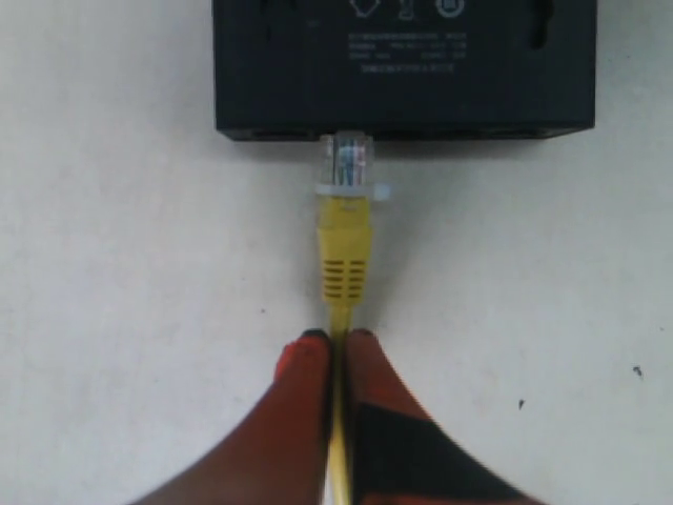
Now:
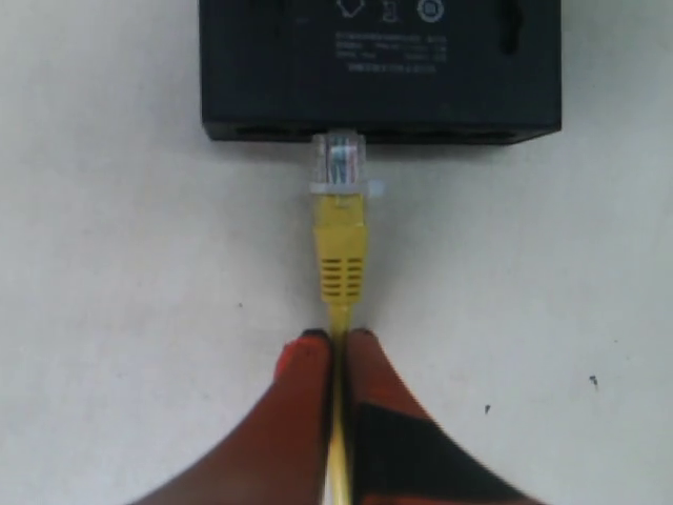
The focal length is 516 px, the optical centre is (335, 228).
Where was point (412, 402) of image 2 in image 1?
on the gripper
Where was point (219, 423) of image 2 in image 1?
hidden
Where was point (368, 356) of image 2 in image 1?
on the gripper
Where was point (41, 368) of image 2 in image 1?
[93, 388]
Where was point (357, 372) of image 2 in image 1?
on the gripper
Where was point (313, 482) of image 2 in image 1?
on the gripper
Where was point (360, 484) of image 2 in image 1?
on the gripper
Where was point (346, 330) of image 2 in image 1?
on the gripper
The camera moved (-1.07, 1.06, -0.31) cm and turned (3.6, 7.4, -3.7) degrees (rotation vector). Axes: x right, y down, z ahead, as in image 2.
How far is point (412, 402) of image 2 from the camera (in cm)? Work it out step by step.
Match in image 1: it moves with the camera, so can't triangulate
Depth ~ 8.5 cm
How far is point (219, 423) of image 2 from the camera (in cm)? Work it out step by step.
Match in image 1: hidden, so can't triangulate
Depth ~ 13.1 cm
